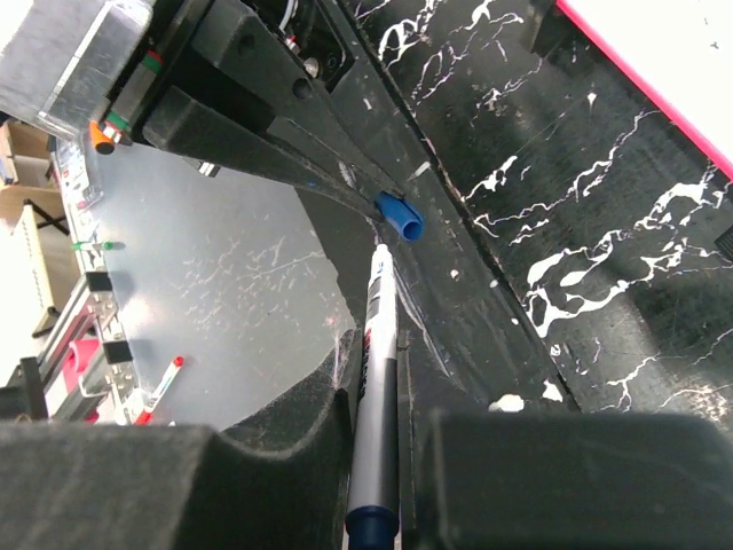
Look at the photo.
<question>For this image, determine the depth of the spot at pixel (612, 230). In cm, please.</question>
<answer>About 25.5 cm.</answer>
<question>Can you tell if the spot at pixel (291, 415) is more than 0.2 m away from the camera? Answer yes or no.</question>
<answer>no</answer>
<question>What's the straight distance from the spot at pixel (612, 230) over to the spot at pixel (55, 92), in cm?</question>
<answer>Somewhere around 24.5 cm.</answer>
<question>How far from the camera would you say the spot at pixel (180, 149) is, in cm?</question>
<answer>18.2 cm.</answer>
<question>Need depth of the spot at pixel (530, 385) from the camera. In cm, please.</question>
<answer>I'd estimate 29.1 cm.</answer>
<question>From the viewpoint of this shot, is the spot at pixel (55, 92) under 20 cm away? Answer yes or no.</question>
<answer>yes</answer>
